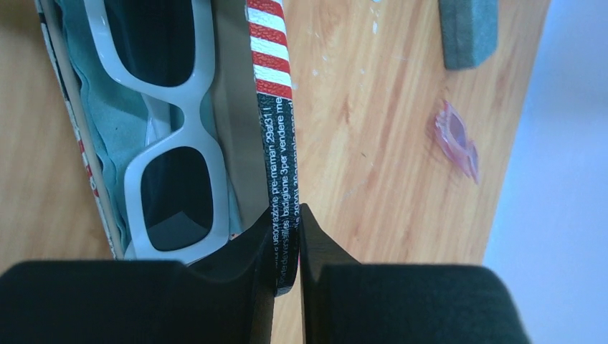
Let me know the depth of the point at 373,207. In cm, please.
29.6

Let me know the depth of the point at 566,110. In cm, please.
56.6

Let me know the depth of the point at 203,104. In cm, please.
13.6

